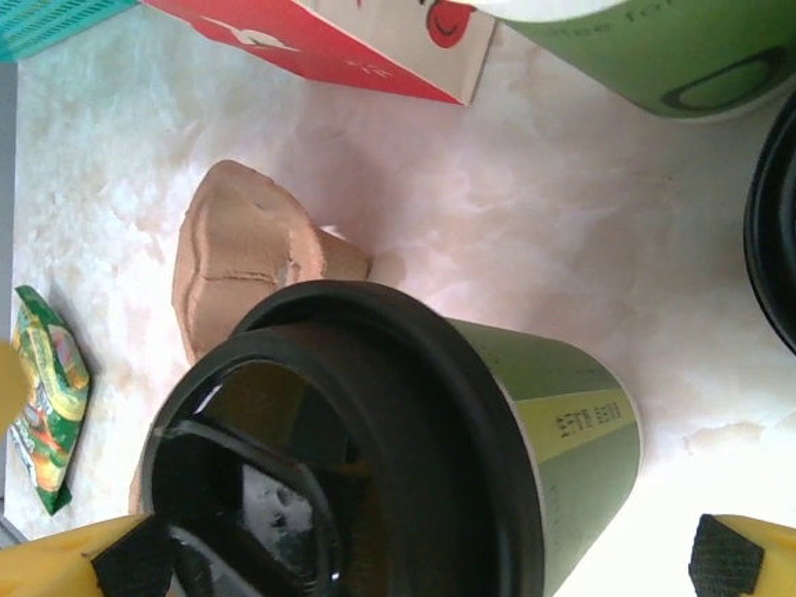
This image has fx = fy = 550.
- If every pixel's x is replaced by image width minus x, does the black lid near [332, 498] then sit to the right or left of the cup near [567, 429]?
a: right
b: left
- a
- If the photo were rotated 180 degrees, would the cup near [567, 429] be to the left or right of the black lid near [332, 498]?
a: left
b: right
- a
